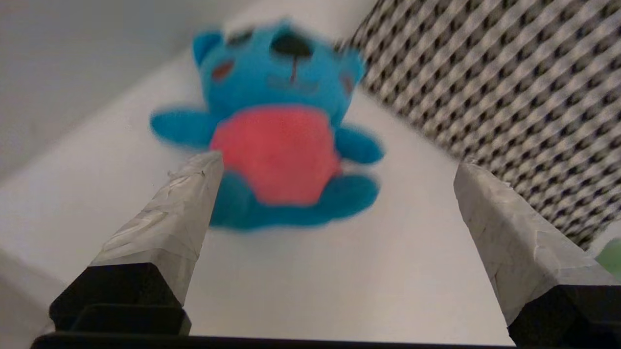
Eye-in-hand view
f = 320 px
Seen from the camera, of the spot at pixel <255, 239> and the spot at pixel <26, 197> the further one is the spot at pixel <255, 239>.
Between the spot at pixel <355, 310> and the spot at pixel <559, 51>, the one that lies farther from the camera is the spot at pixel <559, 51>.
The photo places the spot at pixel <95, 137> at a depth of 204 millimetres.
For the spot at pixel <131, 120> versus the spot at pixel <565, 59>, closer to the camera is the spot at pixel <131, 120>.
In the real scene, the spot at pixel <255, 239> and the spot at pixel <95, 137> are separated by 123 millimetres, point to point.
